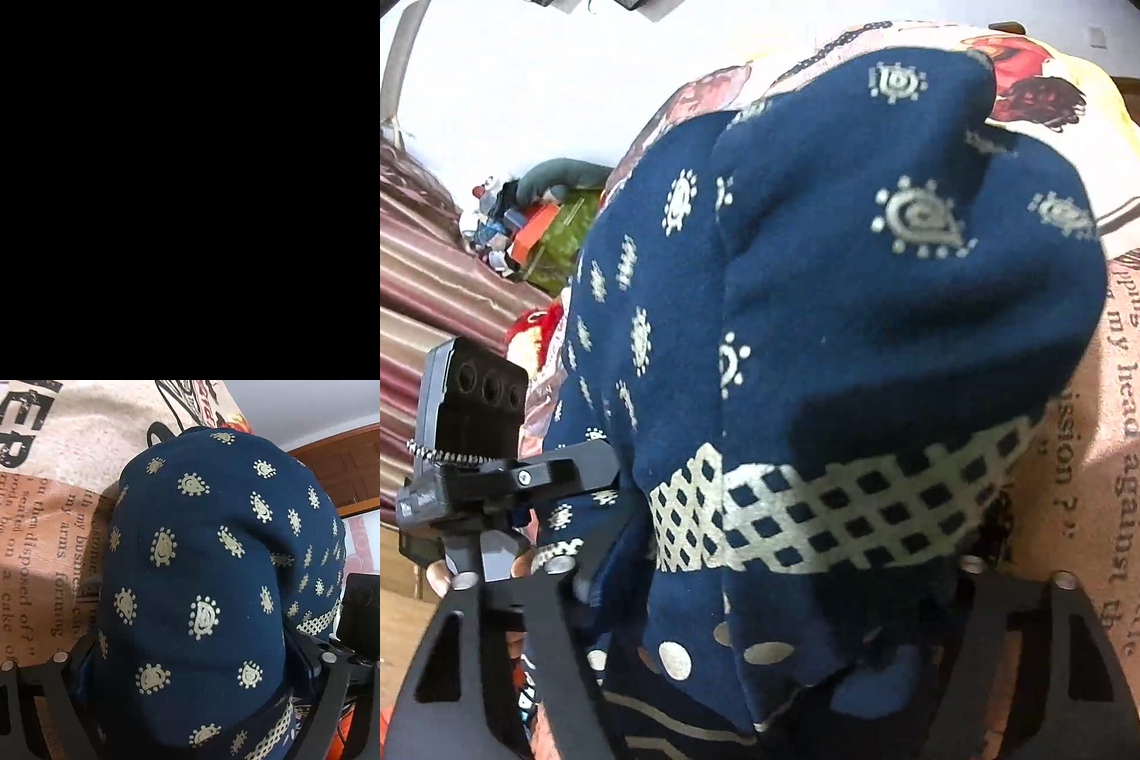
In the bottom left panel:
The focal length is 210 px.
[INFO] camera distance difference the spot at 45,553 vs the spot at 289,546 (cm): 2.1
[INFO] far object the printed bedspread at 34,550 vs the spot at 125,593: printed bedspread at 34,550
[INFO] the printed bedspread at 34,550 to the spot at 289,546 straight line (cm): 12.9
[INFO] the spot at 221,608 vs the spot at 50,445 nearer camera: spot at 221,608
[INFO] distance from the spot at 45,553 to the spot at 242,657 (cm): 11.1
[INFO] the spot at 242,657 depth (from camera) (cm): 6.4
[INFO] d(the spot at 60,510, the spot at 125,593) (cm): 7.8
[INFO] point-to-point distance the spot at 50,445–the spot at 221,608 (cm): 14.3
